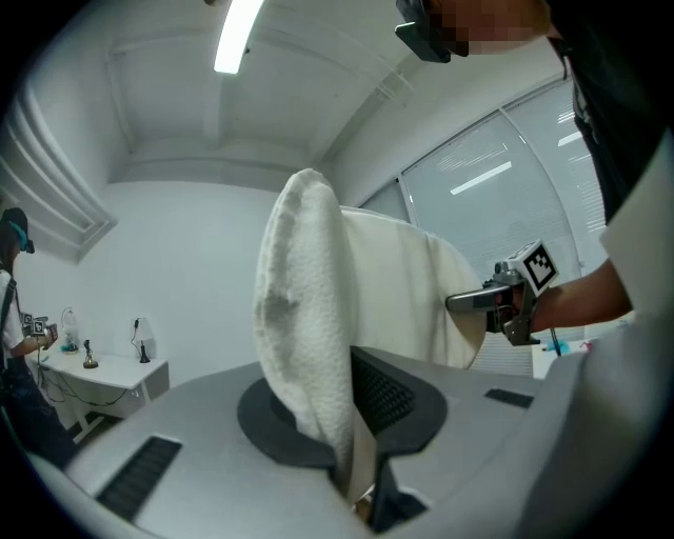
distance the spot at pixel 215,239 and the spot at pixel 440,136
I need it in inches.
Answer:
95.0 in
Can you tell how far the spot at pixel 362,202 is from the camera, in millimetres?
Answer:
1938 mm
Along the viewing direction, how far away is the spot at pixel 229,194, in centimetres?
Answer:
147.1 cm
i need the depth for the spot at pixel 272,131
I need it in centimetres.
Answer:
176.0 cm
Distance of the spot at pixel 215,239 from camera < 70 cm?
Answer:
nope
